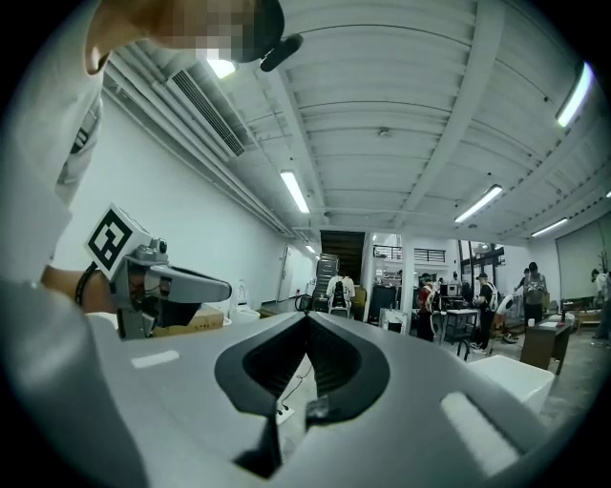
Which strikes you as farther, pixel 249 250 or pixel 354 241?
pixel 354 241

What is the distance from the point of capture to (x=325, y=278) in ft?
11.61

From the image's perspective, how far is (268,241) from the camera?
13.010 ft

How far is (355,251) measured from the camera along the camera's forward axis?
438.7 cm

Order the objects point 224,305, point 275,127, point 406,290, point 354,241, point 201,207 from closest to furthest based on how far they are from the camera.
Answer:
point 275,127
point 201,207
point 224,305
point 406,290
point 354,241

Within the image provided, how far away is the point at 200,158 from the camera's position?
5.080 ft

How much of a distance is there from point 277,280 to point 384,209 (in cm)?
363.9

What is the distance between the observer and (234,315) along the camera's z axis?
7.993 ft

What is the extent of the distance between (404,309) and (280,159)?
3.81 m

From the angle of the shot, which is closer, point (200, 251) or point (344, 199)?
point (200, 251)

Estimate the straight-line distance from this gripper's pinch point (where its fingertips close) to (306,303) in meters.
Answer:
4.15

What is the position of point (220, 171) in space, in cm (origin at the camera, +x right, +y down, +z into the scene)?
(-134.0, -108.3, 186.2)

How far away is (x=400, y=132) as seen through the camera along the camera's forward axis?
47.79 inches

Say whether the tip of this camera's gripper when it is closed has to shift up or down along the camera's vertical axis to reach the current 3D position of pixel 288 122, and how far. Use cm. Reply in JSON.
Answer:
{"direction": "up", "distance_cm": 124.3}

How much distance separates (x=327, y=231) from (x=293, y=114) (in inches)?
124.67

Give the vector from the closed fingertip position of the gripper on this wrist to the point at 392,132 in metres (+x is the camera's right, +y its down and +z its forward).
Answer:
(0.959, -1.287, 1.126)

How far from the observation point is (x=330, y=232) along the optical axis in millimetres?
4045

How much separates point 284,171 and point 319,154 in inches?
21.49

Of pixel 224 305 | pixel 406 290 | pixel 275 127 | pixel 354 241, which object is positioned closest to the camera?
pixel 275 127

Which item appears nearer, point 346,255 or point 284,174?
point 284,174

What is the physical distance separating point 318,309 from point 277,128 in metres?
3.24

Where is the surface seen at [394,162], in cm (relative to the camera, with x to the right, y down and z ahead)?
(119.3, -109.1, 164.6)

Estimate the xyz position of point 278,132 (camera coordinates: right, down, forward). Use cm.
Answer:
(-36.6, -135.4, 151.1)

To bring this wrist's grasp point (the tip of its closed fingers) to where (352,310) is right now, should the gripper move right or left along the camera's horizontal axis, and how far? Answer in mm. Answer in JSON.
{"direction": "right", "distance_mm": 895}

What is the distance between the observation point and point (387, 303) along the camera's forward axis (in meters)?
3.03

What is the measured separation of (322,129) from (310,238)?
347.9 centimetres

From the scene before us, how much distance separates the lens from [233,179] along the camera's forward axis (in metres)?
2.02
